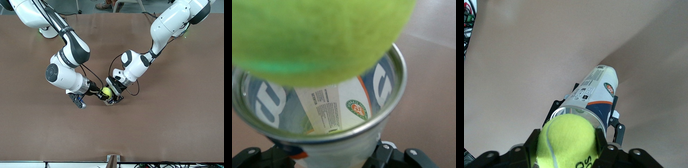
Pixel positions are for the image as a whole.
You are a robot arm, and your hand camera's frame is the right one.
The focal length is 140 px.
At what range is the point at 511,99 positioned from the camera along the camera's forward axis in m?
0.47

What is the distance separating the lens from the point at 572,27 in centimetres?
30.8

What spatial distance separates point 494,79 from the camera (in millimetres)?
455

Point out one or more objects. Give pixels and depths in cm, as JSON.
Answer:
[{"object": "labelled can", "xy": [599, 93], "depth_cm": 16.8}]

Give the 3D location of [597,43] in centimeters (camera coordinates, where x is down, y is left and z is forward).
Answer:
(-9.2, -4.7, 30.6)

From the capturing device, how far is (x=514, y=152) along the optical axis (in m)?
0.10

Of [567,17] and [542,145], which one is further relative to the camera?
[567,17]

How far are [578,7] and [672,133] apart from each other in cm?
37.3

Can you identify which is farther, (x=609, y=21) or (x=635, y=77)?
(x=635, y=77)

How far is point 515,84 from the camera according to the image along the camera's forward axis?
43.0 centimetres

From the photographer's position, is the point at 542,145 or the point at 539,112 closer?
the point at 542,145

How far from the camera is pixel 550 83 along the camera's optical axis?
384 millimetres

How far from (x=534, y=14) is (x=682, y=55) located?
0.33 m

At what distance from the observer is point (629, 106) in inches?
13.40

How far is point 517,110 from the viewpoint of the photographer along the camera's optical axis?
481 mm

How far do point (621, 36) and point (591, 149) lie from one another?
24.3cm

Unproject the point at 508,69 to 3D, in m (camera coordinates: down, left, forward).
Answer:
(-0.047, 0.209, 0.414)

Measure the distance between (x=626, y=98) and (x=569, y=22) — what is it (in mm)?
225
